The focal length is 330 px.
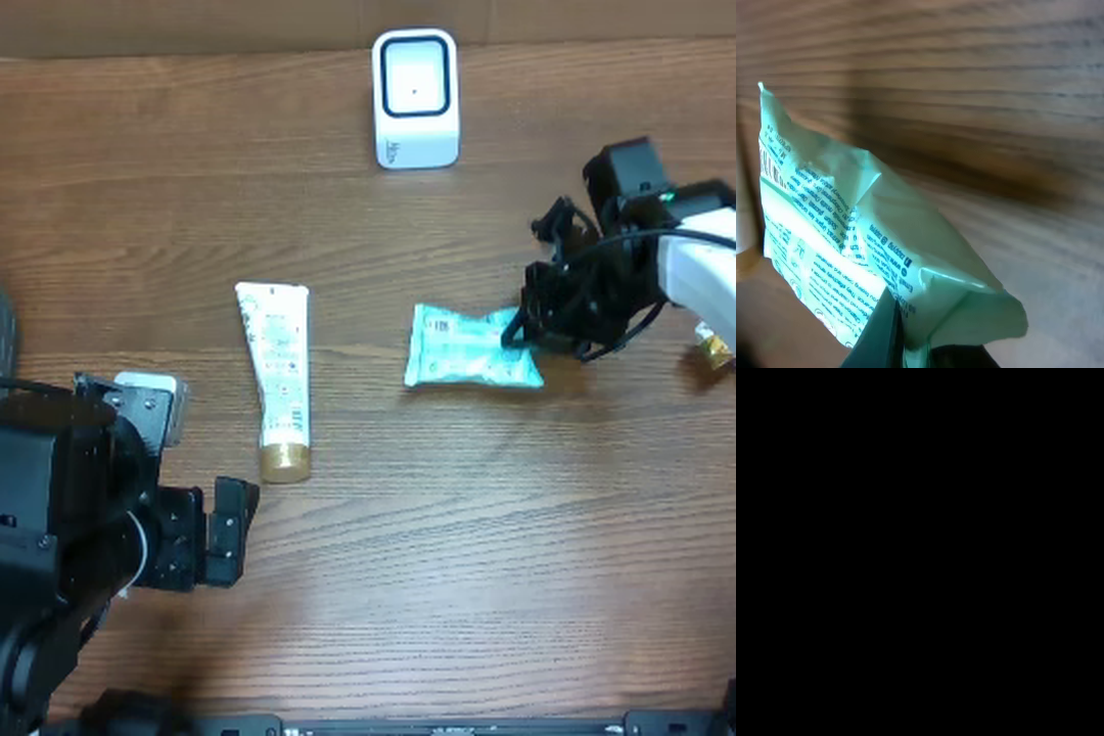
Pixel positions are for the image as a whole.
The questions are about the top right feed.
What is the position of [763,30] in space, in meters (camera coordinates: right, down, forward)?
(-0.091, -0.089, 0.191)

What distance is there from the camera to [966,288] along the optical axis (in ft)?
0.26

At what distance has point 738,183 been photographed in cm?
25.3

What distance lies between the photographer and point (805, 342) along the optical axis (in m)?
0.32

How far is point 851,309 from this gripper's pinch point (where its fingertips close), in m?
0.02

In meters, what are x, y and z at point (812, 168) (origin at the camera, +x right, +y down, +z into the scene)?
(-0.036, -0.005, 0.111)

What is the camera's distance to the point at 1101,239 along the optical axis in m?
0.13

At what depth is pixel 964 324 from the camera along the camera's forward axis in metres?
0.07

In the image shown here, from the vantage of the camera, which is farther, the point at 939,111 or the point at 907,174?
the point at 907,174

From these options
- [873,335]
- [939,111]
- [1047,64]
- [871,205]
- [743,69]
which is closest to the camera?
[873,335]

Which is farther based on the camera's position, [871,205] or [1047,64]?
[1047,64]

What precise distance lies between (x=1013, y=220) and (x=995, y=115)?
46 millimetres

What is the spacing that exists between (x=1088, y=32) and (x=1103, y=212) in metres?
0.06

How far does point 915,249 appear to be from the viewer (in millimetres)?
83

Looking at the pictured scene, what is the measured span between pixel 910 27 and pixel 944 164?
0.201ft

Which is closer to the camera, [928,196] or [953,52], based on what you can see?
[953,52]

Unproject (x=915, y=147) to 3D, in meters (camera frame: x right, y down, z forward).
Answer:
(-0.002, -0.017, 0.159)

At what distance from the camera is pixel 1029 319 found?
0.16 metres

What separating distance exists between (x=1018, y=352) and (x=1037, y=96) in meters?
0.13

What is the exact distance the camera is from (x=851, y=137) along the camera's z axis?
18.1 centimetres

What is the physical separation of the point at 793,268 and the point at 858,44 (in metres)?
0.10

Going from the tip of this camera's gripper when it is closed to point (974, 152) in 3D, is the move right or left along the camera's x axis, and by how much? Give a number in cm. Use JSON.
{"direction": "right", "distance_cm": 2.4}

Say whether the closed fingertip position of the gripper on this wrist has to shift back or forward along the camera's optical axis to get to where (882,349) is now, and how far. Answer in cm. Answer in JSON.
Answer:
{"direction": "back", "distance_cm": 3.5}

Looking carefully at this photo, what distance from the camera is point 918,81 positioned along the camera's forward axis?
0.477 feet

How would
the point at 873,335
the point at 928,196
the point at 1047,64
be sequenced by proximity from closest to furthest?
the point at 873,335 < the point at 1047,64 < the point at 928,196

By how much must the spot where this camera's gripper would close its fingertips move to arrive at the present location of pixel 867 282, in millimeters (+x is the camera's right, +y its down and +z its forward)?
(-15, -6, 0)

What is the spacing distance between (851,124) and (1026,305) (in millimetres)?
126
